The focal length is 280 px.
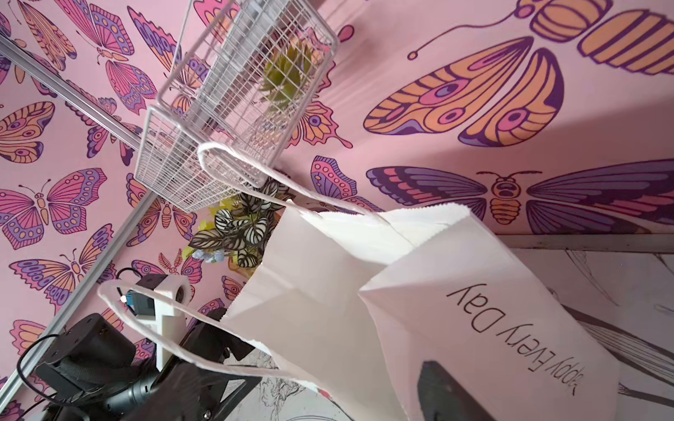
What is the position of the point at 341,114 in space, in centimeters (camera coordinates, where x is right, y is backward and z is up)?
(0.3, -38.5, 12.0)

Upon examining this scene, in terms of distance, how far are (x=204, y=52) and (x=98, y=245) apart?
0.642 m

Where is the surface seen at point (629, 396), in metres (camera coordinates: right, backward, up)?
(0.245, -0.262, -0.147)

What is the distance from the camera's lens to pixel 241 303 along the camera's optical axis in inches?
9.77

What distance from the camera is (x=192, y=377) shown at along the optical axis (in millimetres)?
85

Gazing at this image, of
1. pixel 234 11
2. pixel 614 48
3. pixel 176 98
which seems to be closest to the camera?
pixel 614 48

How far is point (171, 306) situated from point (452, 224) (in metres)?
0.254

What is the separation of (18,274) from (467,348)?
38.30 inches

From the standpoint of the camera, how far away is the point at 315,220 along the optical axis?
257 millimetres

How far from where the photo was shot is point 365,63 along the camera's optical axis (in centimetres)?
30.9

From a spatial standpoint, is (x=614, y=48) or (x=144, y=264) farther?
(x=144, y=264)

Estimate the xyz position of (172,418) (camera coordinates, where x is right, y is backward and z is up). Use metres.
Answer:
(-0.046, -0.072, -0.054)

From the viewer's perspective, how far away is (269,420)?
0.507m

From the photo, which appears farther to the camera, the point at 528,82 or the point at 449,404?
the point at 528,82

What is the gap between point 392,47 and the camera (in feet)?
0.932

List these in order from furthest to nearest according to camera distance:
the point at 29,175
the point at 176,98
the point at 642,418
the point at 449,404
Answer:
the point at 29,175, the point at 176,98, the point at 642,418, the point at 449,404

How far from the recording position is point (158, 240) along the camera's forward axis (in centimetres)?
80.7

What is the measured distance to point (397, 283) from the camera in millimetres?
159

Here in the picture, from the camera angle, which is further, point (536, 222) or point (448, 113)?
point (536, 222)

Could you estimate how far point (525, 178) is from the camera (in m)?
0.346

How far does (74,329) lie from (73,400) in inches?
2.51

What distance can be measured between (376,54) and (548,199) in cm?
25.1

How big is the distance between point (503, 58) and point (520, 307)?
191 mm
